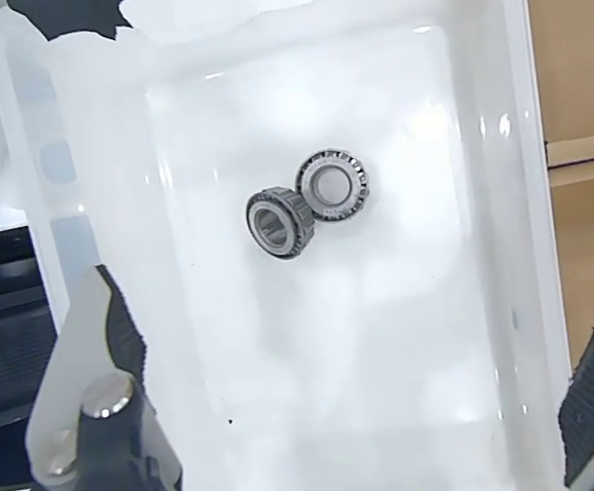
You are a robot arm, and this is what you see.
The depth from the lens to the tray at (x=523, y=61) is 6 inches.
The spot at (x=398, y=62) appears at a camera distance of 10 inches.
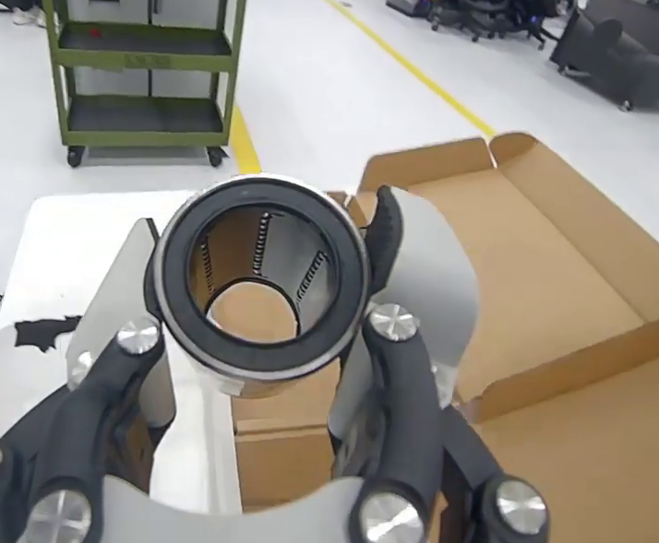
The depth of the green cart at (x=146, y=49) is 55 inches.
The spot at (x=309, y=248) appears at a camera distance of 4 inches.
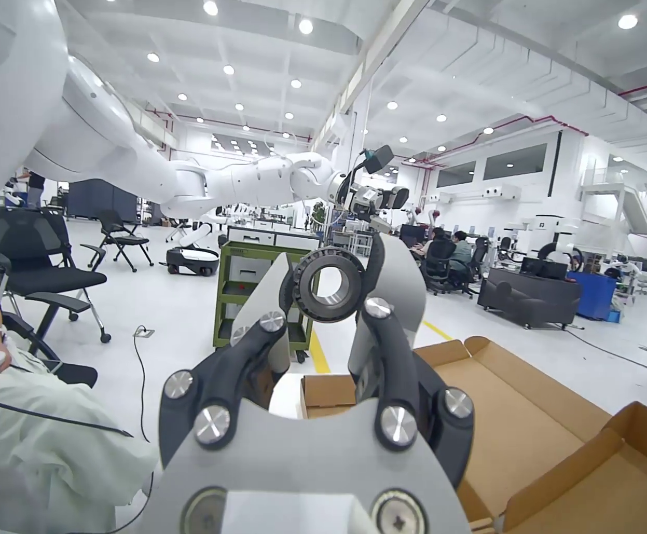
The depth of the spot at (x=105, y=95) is 10 inches.
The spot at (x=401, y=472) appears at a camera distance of 2 inches.
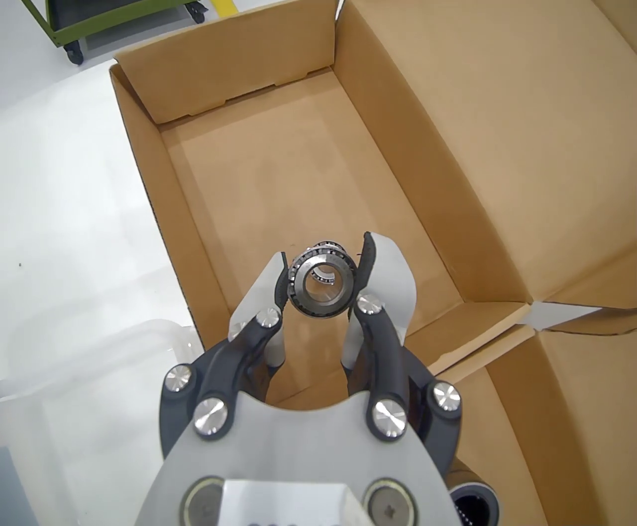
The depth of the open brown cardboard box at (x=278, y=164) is 9 inches.
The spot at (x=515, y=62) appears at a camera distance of 7 inches.
